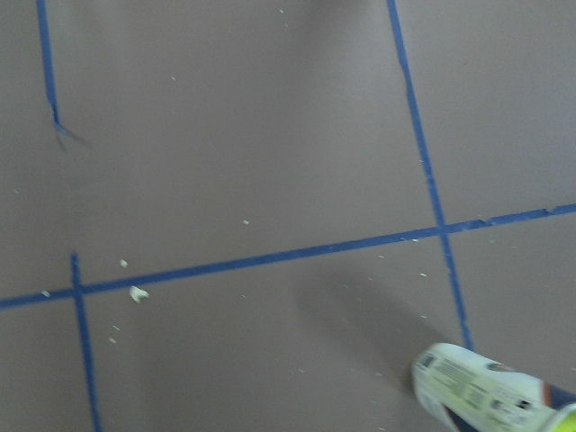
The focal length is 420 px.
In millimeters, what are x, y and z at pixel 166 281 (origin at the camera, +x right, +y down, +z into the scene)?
(-128, 67, 438)

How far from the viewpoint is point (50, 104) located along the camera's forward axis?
44.0 centimetres

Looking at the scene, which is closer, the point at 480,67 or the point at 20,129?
the point at 20,129

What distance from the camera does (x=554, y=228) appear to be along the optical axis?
482 millimetres

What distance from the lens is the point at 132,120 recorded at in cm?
44.6

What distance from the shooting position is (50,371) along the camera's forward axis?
16.55 inches

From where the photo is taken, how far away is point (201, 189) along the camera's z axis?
44.8 cm

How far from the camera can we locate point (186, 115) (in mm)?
452

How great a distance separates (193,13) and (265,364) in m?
0.389

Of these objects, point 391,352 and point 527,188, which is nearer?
point 391,352

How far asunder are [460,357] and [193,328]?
10.36 inches

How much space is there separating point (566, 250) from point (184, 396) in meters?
0.455

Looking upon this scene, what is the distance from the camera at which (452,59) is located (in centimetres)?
48.5

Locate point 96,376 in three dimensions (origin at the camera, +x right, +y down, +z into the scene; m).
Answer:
(-0.194, 0.162, 0.424)

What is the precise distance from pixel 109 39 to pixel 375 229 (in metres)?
0.356

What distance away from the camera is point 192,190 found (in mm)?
447

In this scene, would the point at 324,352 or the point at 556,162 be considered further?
the point at 556,162

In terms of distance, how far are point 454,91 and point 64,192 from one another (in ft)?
1.456

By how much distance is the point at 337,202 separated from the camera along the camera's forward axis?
18.12 inches

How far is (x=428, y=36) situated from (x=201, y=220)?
336mm

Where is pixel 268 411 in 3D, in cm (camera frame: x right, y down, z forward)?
(-2.0, 20.3, 43.6)
